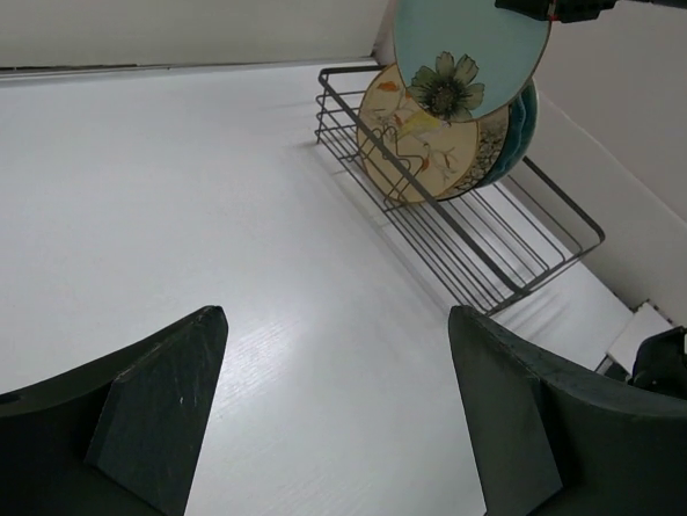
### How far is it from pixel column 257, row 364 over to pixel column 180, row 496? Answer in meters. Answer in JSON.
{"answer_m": 0.339}

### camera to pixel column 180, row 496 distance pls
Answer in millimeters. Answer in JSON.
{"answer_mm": 111}

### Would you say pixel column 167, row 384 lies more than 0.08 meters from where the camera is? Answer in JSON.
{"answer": true}

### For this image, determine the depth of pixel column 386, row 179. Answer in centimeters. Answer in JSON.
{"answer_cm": 65.3}

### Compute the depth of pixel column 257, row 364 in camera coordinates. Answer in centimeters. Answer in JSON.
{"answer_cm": 44.4}

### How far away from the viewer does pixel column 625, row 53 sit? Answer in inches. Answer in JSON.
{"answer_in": 26.8}

